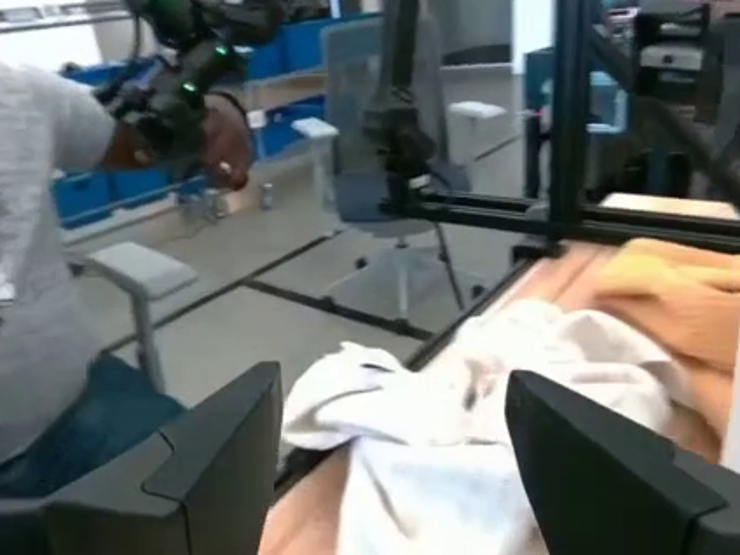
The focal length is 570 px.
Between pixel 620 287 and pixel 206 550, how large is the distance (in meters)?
0.453

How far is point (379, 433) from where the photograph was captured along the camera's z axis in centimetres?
31.9

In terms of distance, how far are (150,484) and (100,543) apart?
0.065 feet

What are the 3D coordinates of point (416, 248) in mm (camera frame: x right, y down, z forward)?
(200, -126, 2511)

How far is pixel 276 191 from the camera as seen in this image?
3.437 metres

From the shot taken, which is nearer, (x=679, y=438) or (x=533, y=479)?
(x=533, y=479)

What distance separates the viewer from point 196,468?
63mm

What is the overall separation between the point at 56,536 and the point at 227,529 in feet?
0.129

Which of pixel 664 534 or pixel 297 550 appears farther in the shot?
pixel 297 550

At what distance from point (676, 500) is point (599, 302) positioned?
440 mm

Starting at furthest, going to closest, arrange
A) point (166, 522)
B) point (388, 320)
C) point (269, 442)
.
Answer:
1. point (388, 320)
2. point (269, 442)
3. point (166, 522)

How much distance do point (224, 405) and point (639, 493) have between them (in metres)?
0.056

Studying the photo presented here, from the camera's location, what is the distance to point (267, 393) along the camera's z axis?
0.090 m

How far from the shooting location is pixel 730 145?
0.271 meters

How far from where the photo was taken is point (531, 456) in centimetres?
9.5

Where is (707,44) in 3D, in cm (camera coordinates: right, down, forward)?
(17.3, -11.9, 29.9)

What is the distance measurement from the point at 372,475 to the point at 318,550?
49 millimetres

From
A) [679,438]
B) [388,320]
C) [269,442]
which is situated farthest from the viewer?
[388,320]

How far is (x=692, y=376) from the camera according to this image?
38.3cm

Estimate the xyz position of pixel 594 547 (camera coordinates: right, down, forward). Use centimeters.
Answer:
(3.1, 3.7, 7.7)

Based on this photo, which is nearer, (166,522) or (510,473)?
(166,522)

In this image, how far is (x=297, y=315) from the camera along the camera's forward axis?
2.126 meters

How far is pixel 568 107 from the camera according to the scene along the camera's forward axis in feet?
1.920
